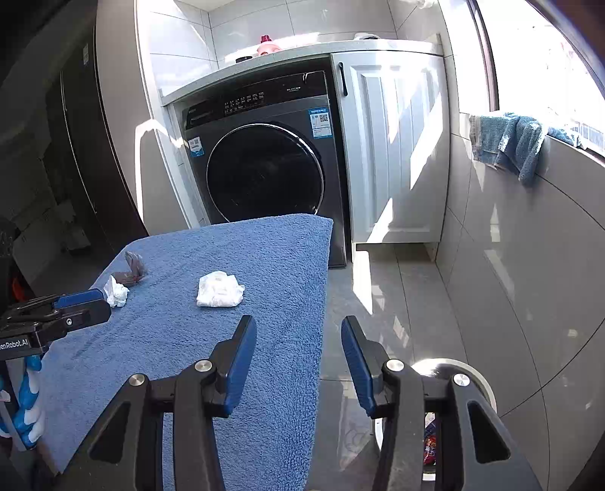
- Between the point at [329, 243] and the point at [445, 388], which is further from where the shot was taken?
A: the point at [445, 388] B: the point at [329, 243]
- B
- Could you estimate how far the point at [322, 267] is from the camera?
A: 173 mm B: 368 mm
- B
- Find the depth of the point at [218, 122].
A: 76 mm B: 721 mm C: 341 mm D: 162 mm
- B
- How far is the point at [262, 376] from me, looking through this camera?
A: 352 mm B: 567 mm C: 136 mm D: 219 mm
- D
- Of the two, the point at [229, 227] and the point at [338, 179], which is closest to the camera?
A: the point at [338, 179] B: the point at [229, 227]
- B
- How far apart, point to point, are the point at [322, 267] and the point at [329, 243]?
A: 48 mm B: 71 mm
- B
